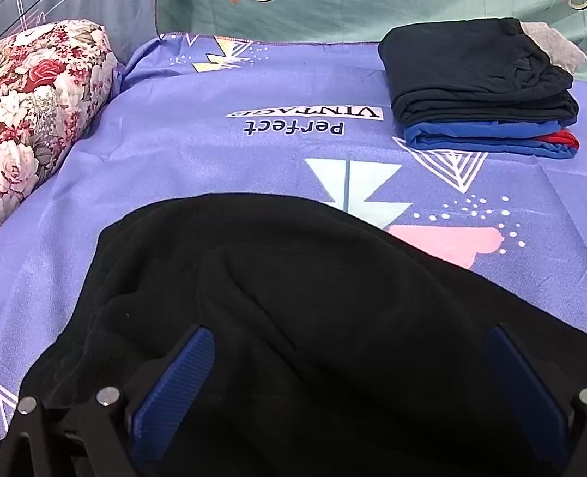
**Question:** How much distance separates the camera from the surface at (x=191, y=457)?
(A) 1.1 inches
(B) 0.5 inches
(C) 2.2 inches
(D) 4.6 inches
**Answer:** D

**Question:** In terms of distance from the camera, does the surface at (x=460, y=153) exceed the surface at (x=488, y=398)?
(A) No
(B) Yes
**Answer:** B

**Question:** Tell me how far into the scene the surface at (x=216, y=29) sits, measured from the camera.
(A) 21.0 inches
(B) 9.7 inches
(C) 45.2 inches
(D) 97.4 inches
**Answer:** A

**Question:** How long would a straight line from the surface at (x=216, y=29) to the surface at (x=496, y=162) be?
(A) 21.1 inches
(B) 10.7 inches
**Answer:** A

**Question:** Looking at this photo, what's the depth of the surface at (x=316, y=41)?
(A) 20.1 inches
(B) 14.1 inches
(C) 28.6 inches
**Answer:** A

